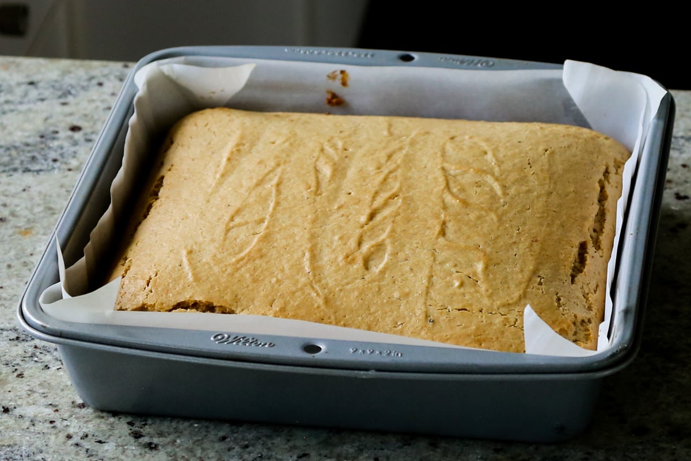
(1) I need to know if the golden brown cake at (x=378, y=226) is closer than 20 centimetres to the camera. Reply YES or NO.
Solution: NO.
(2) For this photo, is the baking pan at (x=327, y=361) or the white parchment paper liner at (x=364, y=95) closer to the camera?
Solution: It's the baking pan.
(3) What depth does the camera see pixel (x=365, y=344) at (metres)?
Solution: The camera is 0.472 metres from pixel (x=365, y=344).
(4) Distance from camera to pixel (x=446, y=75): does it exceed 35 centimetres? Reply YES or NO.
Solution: YES.
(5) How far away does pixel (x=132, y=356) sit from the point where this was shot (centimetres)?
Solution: 48.2 centimetres or so.
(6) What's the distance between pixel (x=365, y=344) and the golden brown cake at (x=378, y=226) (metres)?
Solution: Estimated: 0.077 metres.
